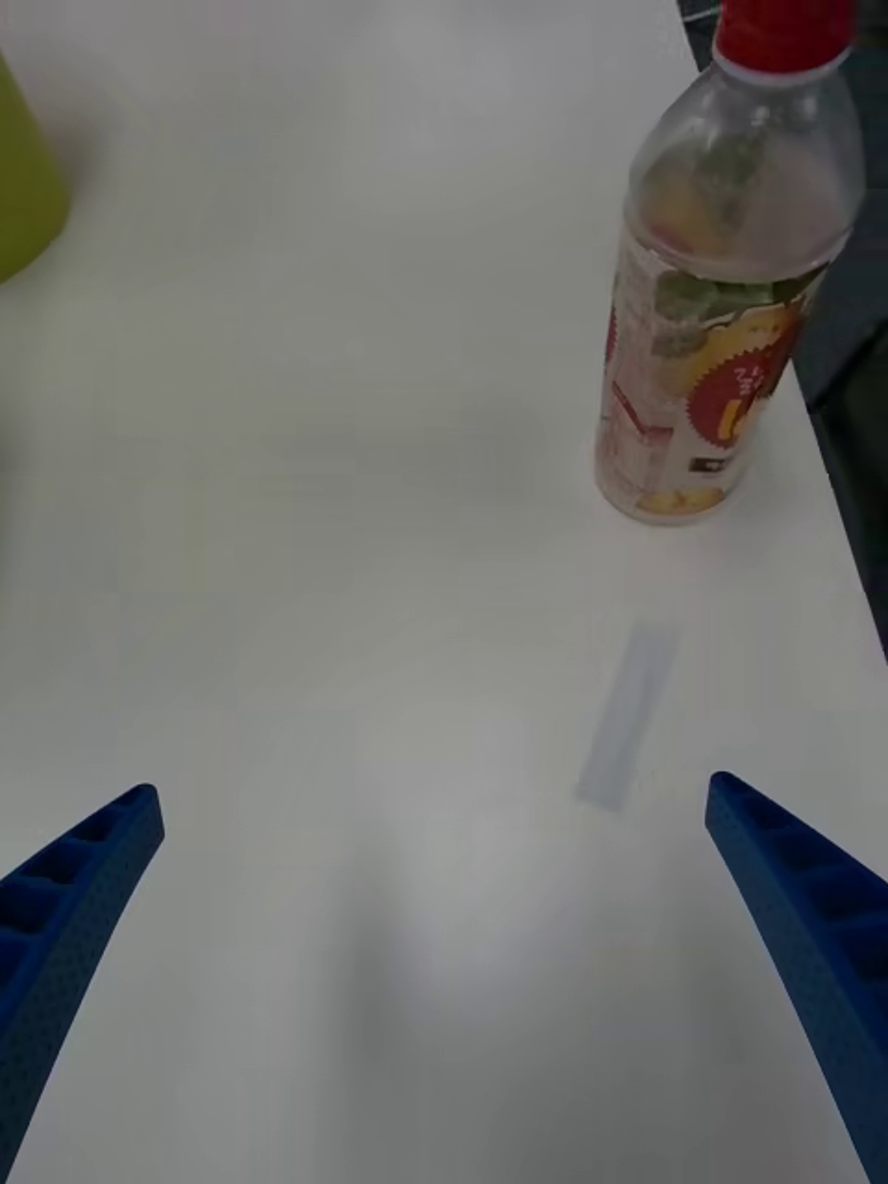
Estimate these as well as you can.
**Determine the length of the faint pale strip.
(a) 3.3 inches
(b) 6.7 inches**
a

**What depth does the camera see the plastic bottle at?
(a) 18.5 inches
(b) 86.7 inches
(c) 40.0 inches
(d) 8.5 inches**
d

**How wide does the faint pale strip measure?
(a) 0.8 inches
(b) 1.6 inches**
a

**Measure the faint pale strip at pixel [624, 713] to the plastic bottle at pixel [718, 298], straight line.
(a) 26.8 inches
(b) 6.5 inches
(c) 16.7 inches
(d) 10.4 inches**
b

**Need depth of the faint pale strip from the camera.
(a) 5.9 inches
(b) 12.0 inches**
b

